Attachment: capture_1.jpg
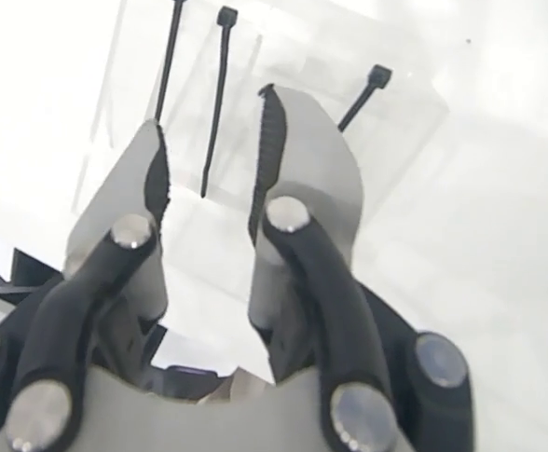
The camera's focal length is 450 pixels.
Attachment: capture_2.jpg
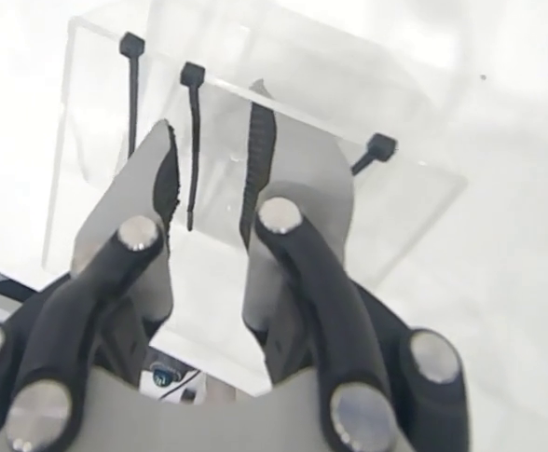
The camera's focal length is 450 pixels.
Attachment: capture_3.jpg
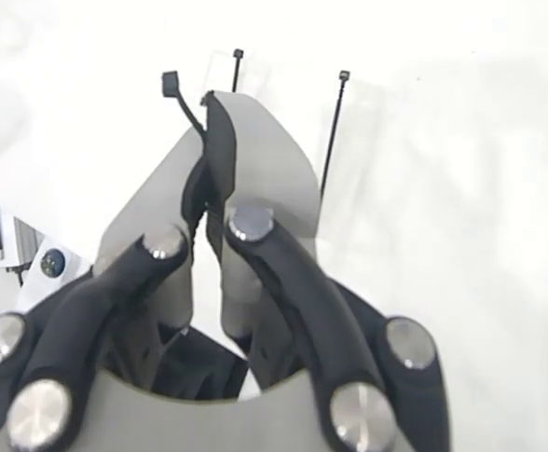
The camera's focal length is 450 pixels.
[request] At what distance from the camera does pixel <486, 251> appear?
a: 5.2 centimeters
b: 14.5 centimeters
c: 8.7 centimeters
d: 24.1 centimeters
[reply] d
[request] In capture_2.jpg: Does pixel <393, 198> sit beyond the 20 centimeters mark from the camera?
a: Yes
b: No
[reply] b
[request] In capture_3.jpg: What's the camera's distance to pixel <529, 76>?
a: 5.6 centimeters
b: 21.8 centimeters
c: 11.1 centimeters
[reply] b
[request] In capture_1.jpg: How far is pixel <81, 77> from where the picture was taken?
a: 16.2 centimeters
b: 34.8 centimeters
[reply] a
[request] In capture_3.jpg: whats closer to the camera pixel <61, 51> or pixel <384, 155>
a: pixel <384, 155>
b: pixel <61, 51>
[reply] a
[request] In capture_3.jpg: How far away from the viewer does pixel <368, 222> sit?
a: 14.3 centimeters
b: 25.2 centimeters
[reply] b
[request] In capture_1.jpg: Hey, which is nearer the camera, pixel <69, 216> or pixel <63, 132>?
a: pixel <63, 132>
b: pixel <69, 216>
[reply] a
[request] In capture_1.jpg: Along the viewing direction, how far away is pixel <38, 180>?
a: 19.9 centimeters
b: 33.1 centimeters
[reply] a
